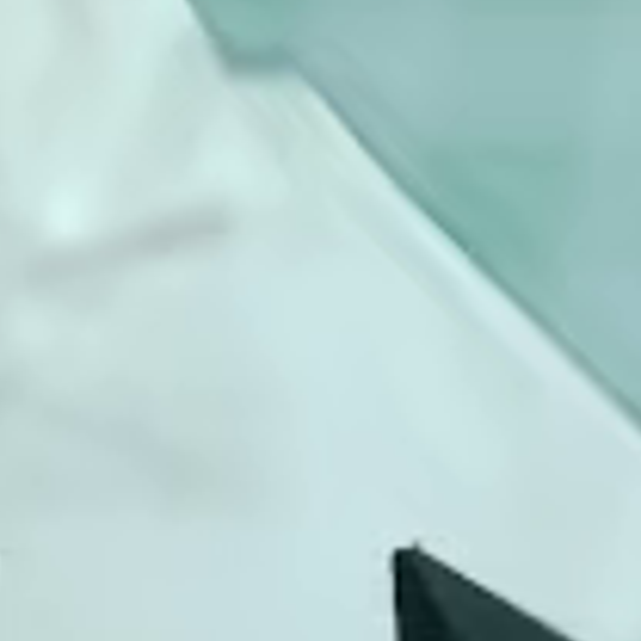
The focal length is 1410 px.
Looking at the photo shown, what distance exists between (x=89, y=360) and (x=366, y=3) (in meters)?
0.128

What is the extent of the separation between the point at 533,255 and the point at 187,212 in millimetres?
96

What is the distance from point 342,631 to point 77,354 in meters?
0.110

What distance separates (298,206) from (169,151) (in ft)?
0.132

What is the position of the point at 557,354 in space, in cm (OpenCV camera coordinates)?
(6.5, 0.9, 39.6)

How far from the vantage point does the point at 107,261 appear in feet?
1.320

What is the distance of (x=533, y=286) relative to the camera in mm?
394

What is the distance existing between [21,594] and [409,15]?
0.202 meters

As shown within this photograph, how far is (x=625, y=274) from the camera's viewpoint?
390 mm

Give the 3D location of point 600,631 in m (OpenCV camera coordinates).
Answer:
(0.077, 0.086, 0.403)

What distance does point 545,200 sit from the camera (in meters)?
0.389

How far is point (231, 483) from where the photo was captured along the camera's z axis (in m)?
0.405

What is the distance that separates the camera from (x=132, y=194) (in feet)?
1.316

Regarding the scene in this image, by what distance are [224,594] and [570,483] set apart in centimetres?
10.3

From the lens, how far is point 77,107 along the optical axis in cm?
40.2

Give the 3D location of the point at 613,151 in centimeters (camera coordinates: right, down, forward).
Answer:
(7.7, -4.5, 38.6)

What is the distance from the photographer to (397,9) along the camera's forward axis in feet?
1.274

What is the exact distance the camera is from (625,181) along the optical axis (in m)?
0.387
